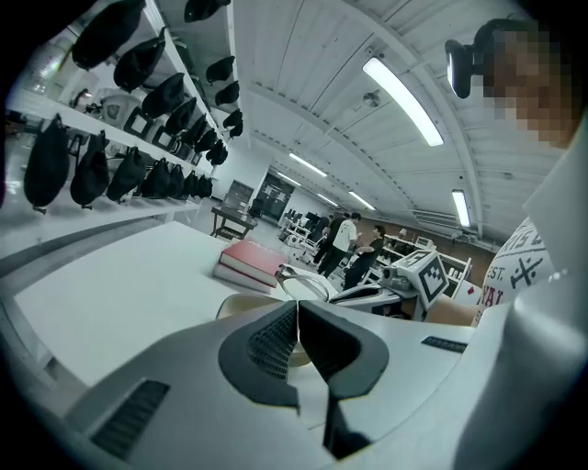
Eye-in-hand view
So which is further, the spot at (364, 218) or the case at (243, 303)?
the spot at (364, 218)
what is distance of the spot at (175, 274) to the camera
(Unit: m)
0.25 m
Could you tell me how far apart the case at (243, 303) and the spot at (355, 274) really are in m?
2.76 m
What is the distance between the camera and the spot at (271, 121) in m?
2.84 m
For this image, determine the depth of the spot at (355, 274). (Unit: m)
2.58 m
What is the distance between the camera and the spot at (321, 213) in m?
4.71 m
